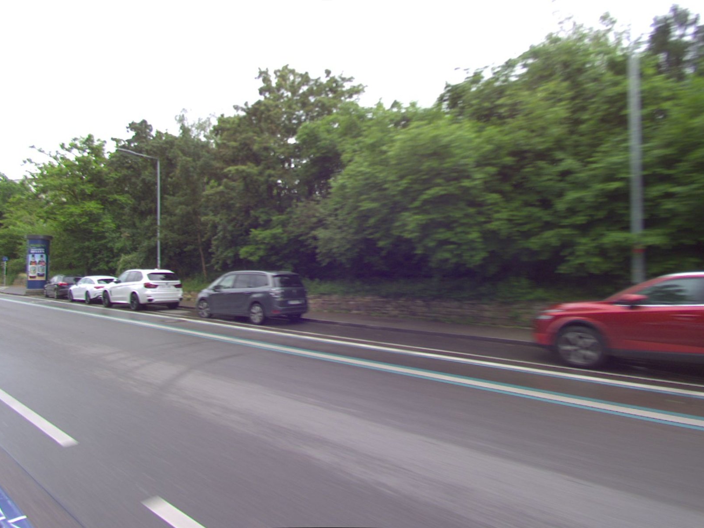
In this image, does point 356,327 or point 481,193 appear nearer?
point 481,193

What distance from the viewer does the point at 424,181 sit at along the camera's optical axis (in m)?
11.6

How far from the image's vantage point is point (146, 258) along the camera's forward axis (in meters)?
26.6

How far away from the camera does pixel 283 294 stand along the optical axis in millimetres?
13227

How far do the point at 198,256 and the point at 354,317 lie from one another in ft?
53.5

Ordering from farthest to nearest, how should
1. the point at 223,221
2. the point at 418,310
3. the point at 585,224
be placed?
the point at 223,221 → the point at 418,310 → the point at 585,224

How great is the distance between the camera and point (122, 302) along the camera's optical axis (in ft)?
62.3

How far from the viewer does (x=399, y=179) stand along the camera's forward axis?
11995 millimetres

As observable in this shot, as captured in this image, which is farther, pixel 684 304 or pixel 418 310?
pixel 418 310

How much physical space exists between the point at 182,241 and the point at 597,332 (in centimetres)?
2590

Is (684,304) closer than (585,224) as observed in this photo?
Yes

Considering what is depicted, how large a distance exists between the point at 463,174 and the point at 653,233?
4.21 metres

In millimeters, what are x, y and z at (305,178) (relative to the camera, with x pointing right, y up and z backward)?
(-2081, 3688, -19442)

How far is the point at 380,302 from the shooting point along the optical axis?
15.3 metres

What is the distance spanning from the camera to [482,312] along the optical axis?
42.5ft

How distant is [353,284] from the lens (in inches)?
683

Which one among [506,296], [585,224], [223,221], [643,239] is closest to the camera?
[643,239]

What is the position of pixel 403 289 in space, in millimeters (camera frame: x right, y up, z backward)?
(1713, -827, -14850)

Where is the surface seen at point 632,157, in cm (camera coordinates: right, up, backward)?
(649, 240, -1054)

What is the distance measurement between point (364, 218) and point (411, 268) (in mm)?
4196

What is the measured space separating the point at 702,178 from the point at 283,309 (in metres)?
10.6

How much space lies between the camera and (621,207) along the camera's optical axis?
10802 mm

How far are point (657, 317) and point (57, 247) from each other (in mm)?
41863
